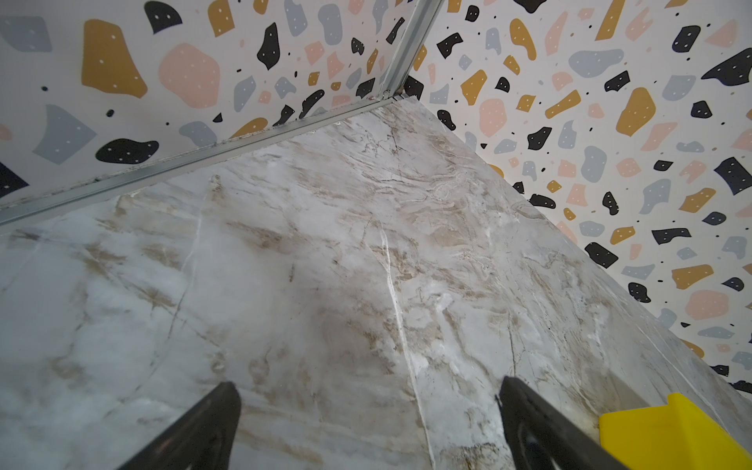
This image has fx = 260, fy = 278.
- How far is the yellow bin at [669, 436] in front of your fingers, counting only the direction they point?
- 6.9 cm
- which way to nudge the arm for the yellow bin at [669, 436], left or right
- Right
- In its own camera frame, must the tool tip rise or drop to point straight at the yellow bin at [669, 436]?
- Down
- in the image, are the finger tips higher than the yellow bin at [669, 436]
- Yes
